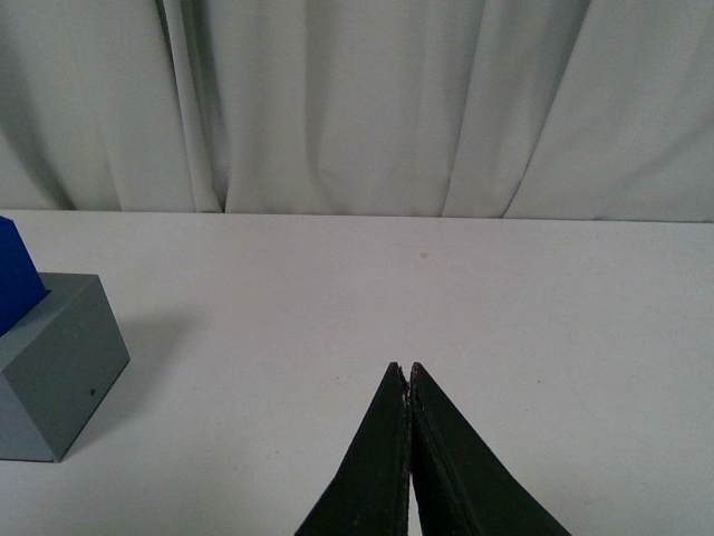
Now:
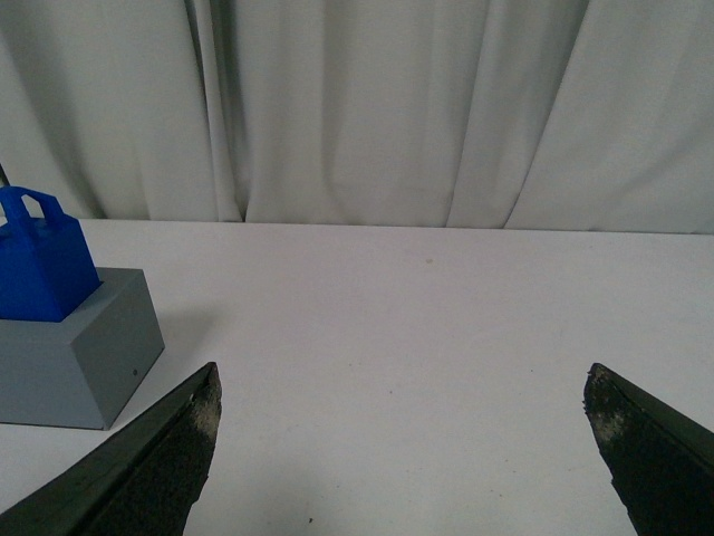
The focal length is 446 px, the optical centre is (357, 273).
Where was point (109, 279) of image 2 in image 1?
[58, 287]
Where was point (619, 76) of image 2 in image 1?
[634, 51]
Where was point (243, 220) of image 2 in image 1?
[222, 210]
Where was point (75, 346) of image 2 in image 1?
[9, 373]
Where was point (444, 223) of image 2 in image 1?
[440, 213]
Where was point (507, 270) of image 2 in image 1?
[507, 265]
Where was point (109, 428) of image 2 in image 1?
[61, 459]
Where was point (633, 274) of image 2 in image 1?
[643, 268]
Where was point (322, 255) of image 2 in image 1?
[308, 249]
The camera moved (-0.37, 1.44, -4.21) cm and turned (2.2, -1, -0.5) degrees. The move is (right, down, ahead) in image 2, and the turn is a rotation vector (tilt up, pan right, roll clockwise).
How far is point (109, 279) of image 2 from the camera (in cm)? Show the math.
In image 1: (58, 287)
Lens distortion: small
Without the rotation = (58, 287) rotated by (-2.2, 1, 0.5) degrees = (68, 301)
Shift in x = 68 - 109 = -41 px
Pixels from centre = 68 - 357 = -289 px
Depth = (focal length * move right - pixels from centre * move ahead) / shift = (446 * (-0.37) - (-289) * (-4.21)) / (-41) = (-165.02 - 1216.69) / (-41) = -1381.71 / (-41) = 33.7 cm
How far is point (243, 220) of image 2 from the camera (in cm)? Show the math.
In image 1: (222, 210)
Lens distortion: small
Without the rotation = (222, 210) rotated by (-2.2, 1, 0.5) degrees = (232, 227)
Shift in x = 232 - 243 = -11 px
Pixels from centre = 232 - 357 = -125 px
Depth = (focal length * move right - pixels from centre * move ahead) / shift = (446 * (-0.37) - (-125) * (-4.21)) / (-11) = (-165.02 - 526.25) / (-11) = -691.27 / (-11) = 62.8 cm
